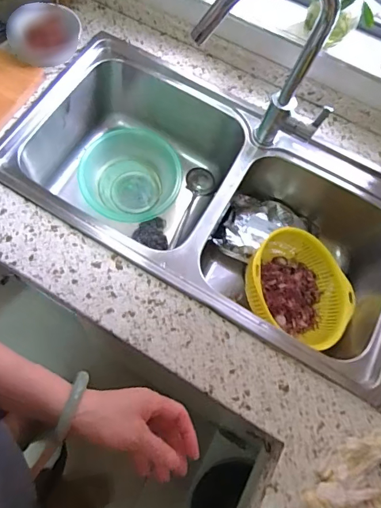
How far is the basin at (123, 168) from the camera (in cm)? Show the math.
Opposite edges: (76, 174), (183, 174)
Physical size ≈ 24.6 cm
Apparent size = 183 − 76 = 107 px
Focal length ≈ 410 px
Depth = focal length × physical size / apparent size = 410 × 24.6 / 107 = 94.3 cm
